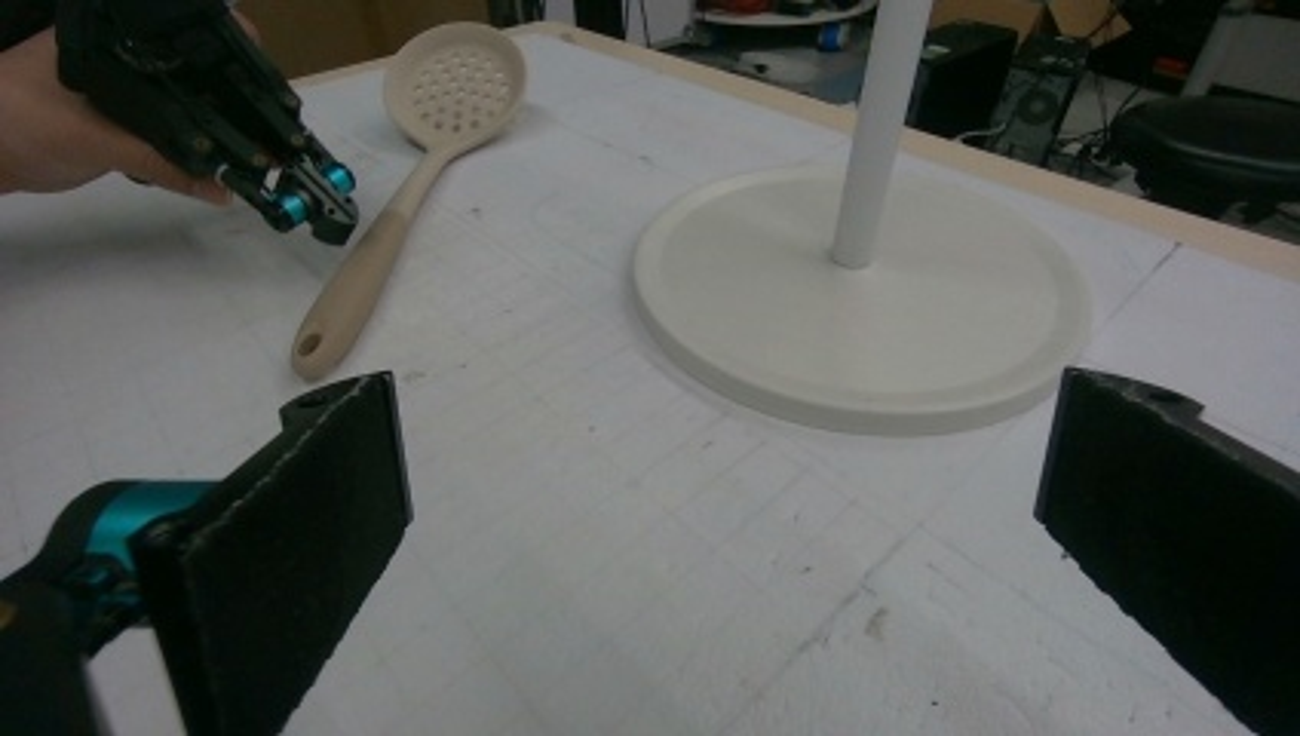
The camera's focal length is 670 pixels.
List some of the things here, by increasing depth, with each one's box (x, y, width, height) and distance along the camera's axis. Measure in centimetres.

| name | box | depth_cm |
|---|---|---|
| white round stand | [635, 169, 457, 266] | 27.3 |
| beige slotted spoon | [291, 21, 236, 359] | 46.7 |
| black stool | [1110, 95, 190, 126] | 91.5 |
| black computer tower | [908, 21, 110, 117] | 159.4 |
| black computer tower | [984, 37, 108, 129] | 160.2 |

